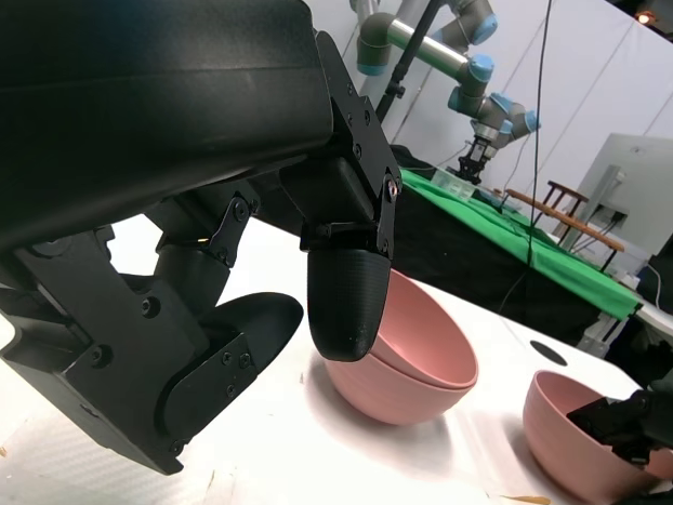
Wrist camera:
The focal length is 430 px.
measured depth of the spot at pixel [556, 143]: 84 in
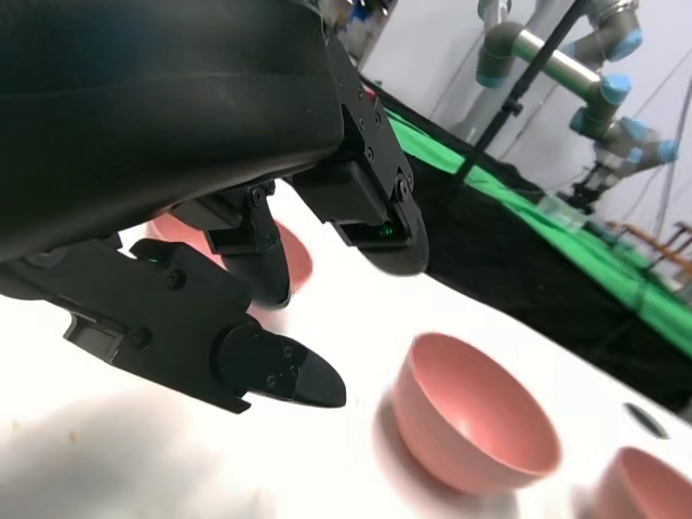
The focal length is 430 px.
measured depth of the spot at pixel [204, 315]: 4 in
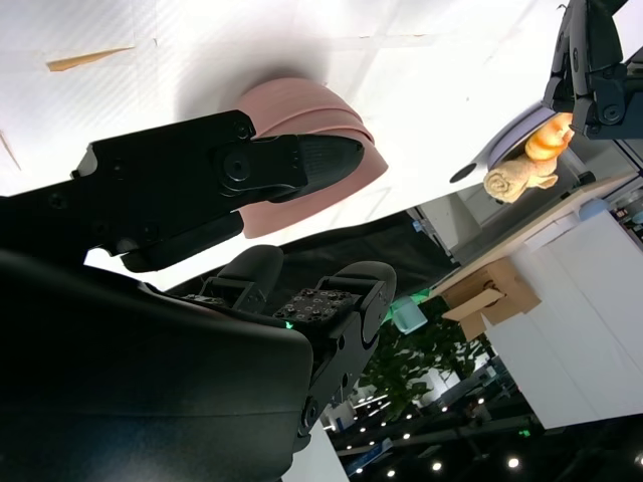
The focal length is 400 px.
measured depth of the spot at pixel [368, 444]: 202 in
